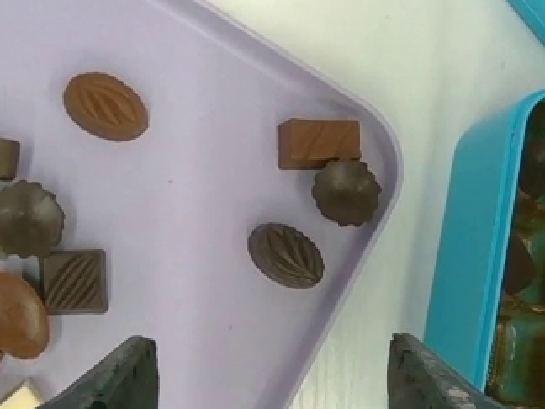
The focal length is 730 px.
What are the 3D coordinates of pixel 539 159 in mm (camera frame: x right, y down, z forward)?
(117, -20, 319)

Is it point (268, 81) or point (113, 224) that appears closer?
point (113, 224)

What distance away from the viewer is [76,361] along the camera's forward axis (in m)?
0.299

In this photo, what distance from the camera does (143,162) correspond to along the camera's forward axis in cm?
31.8

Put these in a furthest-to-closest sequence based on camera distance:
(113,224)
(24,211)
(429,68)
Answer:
1. (429,68)
2. (113,224)
3. (24,211)

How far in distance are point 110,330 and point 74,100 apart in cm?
9.7

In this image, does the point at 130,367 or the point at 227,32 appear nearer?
the point at 130,367

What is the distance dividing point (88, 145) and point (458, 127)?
173 millimetres

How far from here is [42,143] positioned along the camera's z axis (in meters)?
0.310

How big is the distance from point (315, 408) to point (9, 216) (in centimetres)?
15.3

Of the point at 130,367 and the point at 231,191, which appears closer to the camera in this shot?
the point at 130,367

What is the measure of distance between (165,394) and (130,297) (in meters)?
0.044

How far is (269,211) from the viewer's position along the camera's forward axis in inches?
12.83

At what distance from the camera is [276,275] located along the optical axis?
1.025ft

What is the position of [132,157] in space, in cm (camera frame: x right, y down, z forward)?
(-6.1, -2.0, 31.7)

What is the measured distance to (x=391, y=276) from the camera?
1.099ft

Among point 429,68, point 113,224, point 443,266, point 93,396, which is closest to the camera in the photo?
point 93,396

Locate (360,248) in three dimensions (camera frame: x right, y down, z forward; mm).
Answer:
(40, 20, 331)

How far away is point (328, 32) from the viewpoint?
347 mm

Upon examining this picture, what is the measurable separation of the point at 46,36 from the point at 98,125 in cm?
4.8

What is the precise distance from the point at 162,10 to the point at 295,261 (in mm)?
126

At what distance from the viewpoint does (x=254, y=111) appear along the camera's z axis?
1.086ft

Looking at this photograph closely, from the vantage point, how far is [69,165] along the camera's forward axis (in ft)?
1.020
